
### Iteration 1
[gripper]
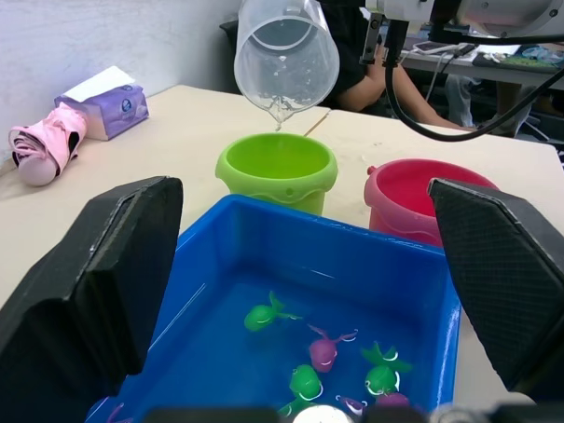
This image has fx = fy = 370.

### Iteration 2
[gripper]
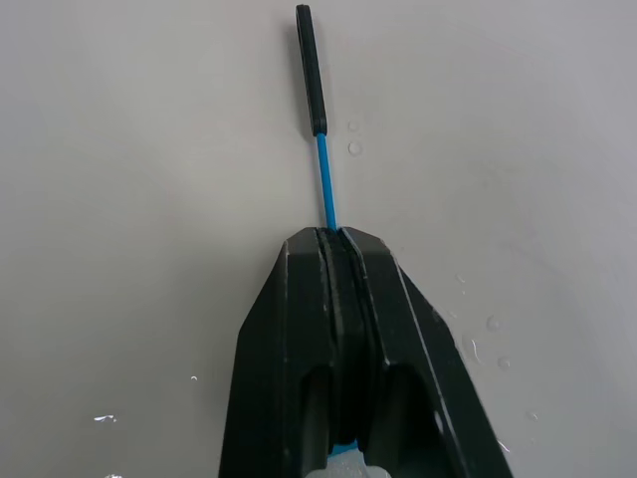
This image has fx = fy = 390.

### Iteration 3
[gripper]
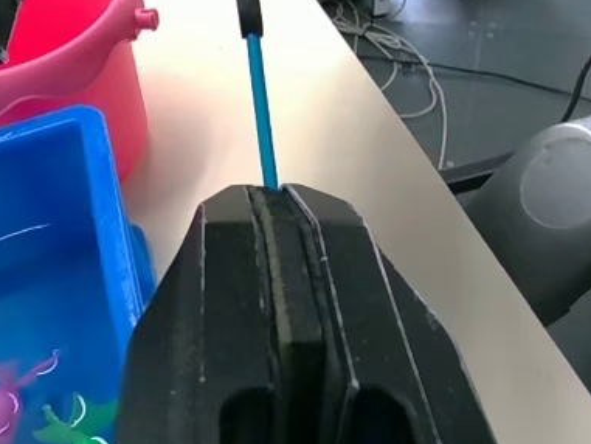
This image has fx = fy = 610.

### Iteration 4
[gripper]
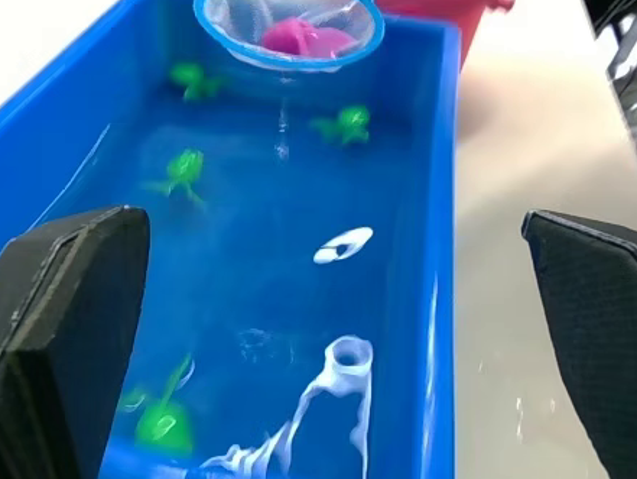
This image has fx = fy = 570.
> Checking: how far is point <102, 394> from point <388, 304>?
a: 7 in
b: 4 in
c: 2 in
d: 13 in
a
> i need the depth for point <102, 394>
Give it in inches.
3 in
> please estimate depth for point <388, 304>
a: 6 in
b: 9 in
b
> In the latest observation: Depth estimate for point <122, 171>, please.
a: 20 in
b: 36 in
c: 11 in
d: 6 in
c
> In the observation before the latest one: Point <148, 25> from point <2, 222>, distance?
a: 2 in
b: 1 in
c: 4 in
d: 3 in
c
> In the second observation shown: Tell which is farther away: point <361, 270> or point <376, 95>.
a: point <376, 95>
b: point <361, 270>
a
